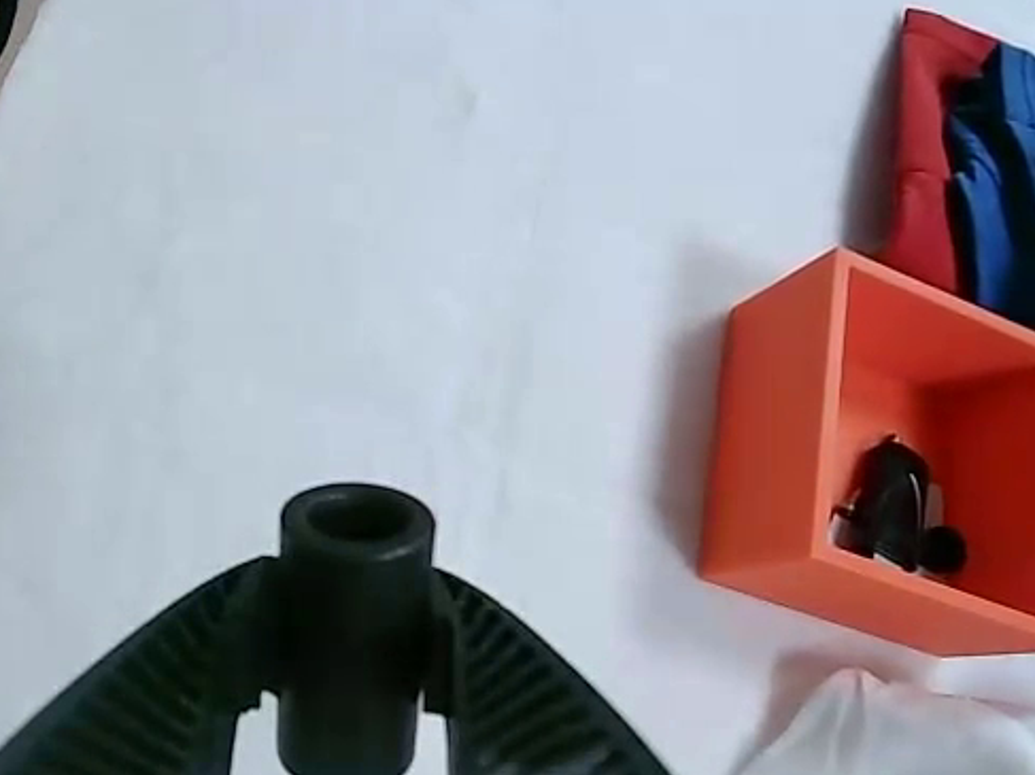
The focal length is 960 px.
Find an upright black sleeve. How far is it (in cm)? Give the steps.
Location: (351, 659)
Edges: (275, 636), (432, 643)
Span in the image = √((432 - 275)² + (643 - 636)²) = 157 px
Physical span ≈ 2.1 cm
Depth = focal length · physical span / span in the image = 960 · 2.1 / 157 = 12.8 cm
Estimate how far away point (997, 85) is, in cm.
36.6
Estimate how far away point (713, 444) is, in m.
0.319
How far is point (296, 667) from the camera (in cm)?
12.6
